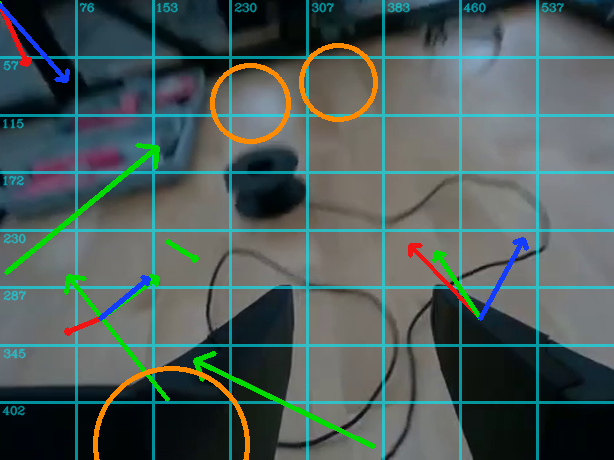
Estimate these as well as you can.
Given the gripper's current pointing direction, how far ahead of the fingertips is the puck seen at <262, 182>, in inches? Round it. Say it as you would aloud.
ten inches
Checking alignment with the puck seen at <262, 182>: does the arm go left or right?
left
